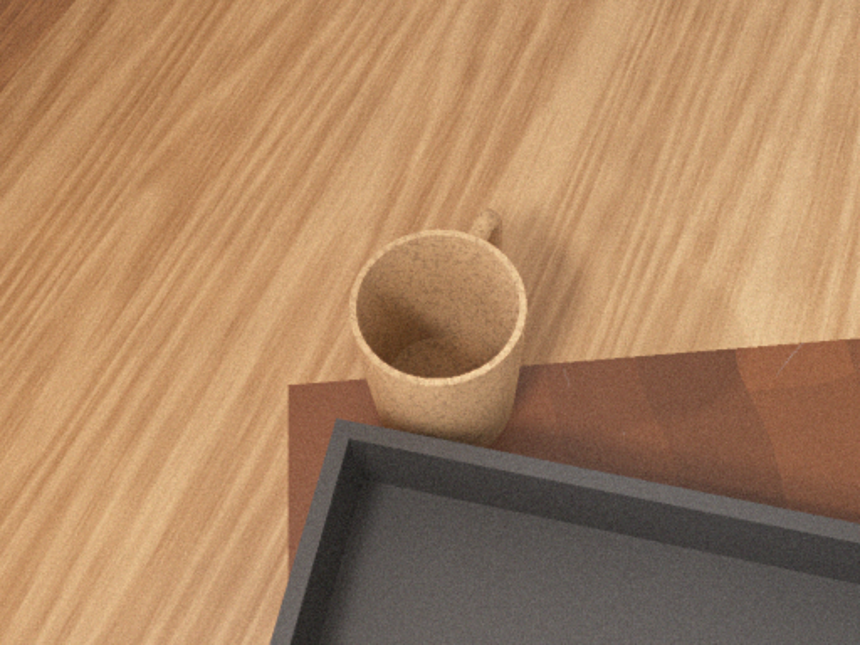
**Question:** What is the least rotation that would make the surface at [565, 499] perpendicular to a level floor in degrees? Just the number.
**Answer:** 0

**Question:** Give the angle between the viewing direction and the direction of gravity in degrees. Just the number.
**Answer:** 28

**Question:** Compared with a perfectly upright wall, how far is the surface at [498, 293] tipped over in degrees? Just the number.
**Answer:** 1

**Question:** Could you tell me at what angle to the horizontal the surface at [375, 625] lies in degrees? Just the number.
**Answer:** 0

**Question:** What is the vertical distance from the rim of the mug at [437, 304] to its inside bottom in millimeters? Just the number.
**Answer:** 93

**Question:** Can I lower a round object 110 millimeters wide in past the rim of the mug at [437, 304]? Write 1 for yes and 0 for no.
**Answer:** 0

